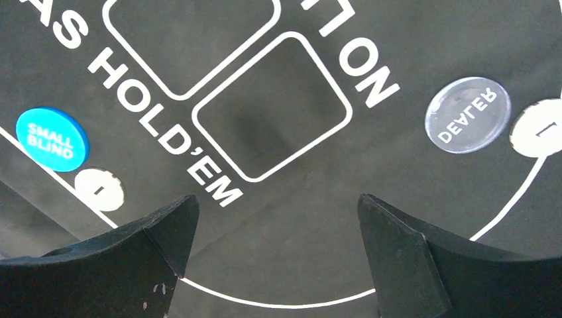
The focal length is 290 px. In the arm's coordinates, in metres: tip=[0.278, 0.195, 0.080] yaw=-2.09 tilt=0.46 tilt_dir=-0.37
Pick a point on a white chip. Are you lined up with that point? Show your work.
White chip: pixel (535, 137)
Spot straight below the gripper: (283, 152)
Offset right in the image ≈ 0.167 m
Offset up in the image ≈ 0.016 m
Image right, in the arm's axes = (cos(yaw), sin(yaw)) = (cos(-2.09), sin(-2.09)) = (-0.496, -0.868)
Image up, in the arm's axes = (-sin(yaw), cos(yaw)) = (0.868, -0.496)
Move = offset right × image right + offset up × image up = 0.167 × (-0.496, -0.868) + 0.016 × (0.868, -0.496) = (-0.069, -0.153) m
New position = tip + move = (0.278, 0.195) + (-0.069, -0.153) = (0.209, 0.042) m
Distance to move = √((-0.069)² + (-0.153)²) = 0.168 m
Lined up (within 0.02 m)? 0.168 ≥ 0.02, so no
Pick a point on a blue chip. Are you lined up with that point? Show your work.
Blue chip: pixel (50, 132)
Spot straight below the gripper: (283, 152)
Offset right in the image ≈ -0.170 m
Offset up in the image ≈ 0.012 m
Image right, in the arm's axes = (cos(yaw), sin(yaw)) = (cos(-2.09), sin(-2.09)) = (-0.496, -0.868)
Image up, in the arm's axes = (-sin(yaw), cos(yaw)) = (0.868, -0.496)
Move = offset right × image right + offset up × image up = -0.170 × (-0.496, -0.868) + 0.012 × (0.868, -0.496) = (0.095, 0.142) m
New position = tip + move = (0.278, 0.195) + (0.095, 0.142) = (0.373, 0.337) m
Distance to move = √(0.095² + 0.142²) = 0.171 m
Lined up (within 0.02 m)? 0.171 ≥ 0.02, so no
